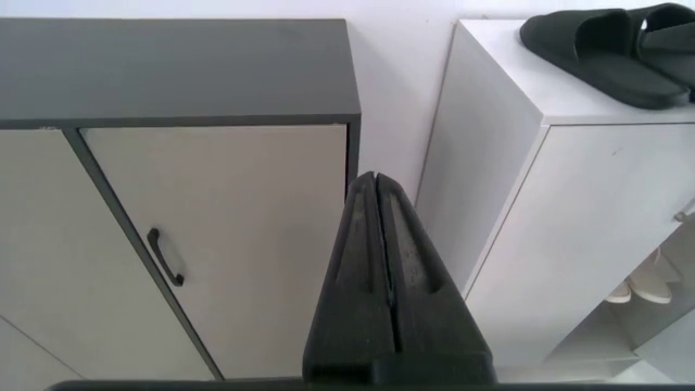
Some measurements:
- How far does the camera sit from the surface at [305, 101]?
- The surface at [305, 101] has a depth from the camera of 12.9 inches.
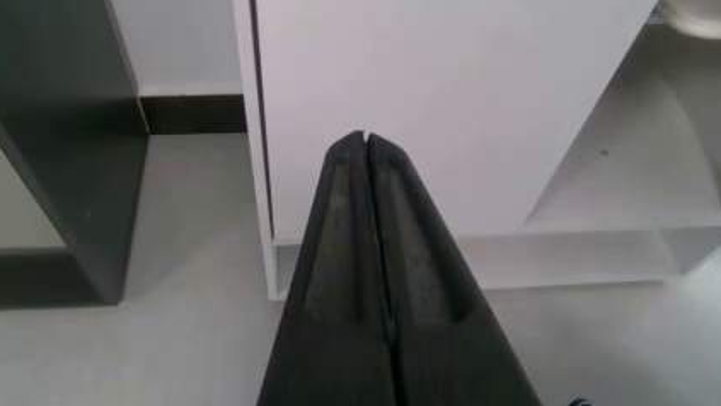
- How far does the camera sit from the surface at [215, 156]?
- The surface at [215, 156] has a depth from the camera of 27.5 inches.
